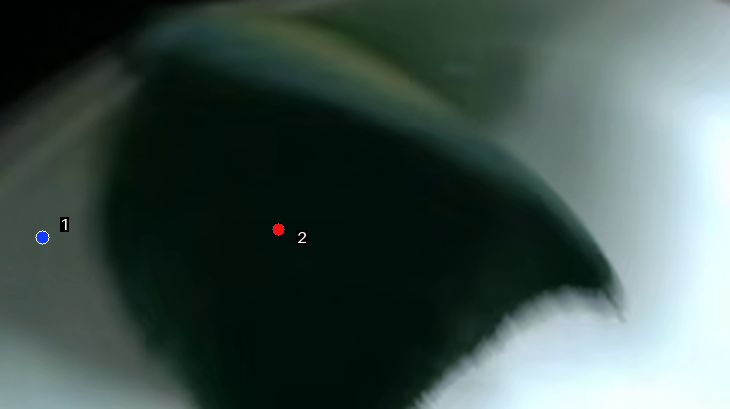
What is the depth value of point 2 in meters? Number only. 0.091
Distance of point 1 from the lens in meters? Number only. 0.083
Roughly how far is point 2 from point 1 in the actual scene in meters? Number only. 0.031
